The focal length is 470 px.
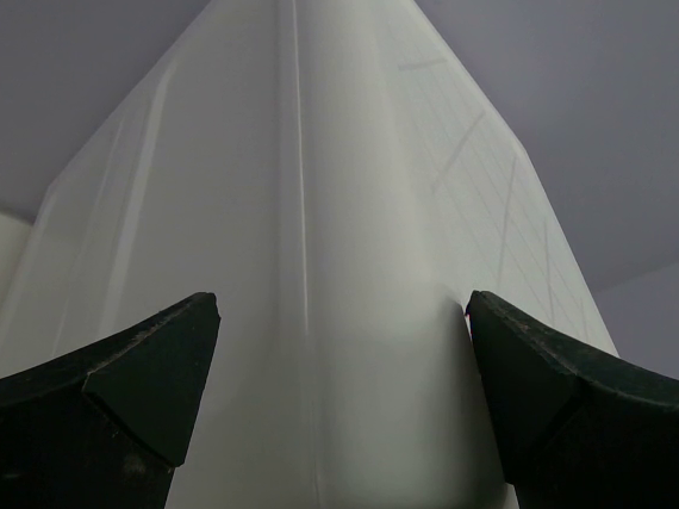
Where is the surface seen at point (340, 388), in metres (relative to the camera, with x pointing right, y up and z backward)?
(0.000, -0.036, -0.126)

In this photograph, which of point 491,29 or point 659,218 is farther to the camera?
point 659,218

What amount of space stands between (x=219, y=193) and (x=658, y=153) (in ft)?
1.905

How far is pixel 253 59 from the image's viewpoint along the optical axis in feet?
0.870

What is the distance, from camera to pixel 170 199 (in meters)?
0.277

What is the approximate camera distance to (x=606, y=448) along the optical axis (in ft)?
0.216

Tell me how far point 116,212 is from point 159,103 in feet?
0.313

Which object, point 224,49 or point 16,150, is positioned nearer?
point 224,49

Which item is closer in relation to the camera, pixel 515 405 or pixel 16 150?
pixel 515 405

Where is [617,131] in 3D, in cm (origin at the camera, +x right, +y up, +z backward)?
(33.3, 14.7, -53.8)

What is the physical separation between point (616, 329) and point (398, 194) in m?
0.817

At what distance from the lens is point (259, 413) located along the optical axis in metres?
0.147

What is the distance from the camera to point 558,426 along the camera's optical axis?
82mm

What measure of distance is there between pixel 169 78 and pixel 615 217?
0.638 metres

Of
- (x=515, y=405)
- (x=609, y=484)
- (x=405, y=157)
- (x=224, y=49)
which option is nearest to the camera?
(x=609, y=484)

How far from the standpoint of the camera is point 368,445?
0.382 ft

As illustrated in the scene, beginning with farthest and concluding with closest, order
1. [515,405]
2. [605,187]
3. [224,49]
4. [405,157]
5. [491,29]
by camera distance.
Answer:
[605,187] → [491,29] → [224,49] → [405,157] → [515,405]

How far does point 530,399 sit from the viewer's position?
0.096 metres

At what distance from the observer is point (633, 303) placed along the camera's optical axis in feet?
2.648

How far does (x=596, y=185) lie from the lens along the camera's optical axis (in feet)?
2.031

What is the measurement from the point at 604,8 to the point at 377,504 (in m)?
0.475

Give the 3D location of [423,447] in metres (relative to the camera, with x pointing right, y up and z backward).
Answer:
(0.021, -0.048, -0.116)

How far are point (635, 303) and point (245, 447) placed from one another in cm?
86.5
